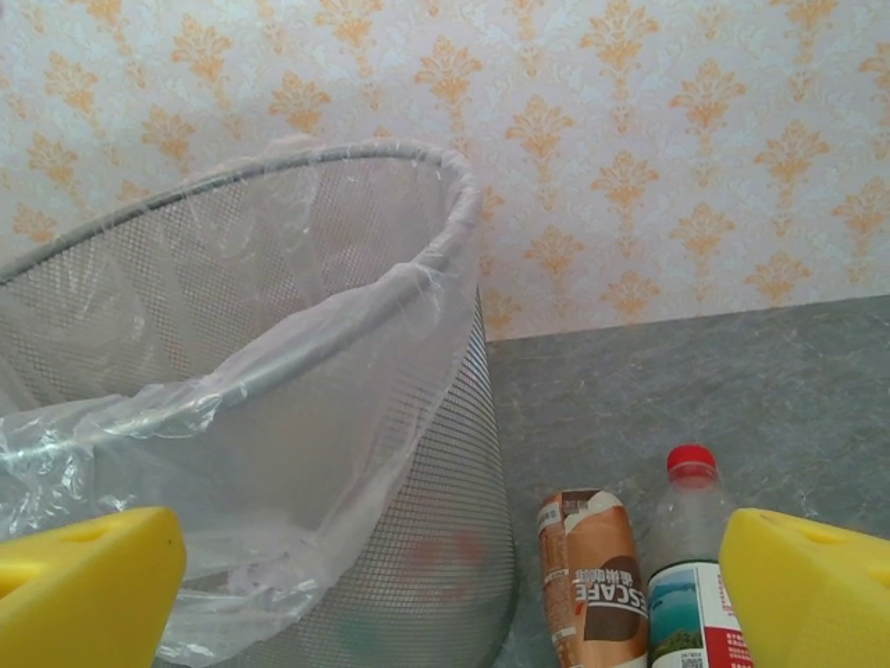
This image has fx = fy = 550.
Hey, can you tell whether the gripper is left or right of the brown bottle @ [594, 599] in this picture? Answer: Left
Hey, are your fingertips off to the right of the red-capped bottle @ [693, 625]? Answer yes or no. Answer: No
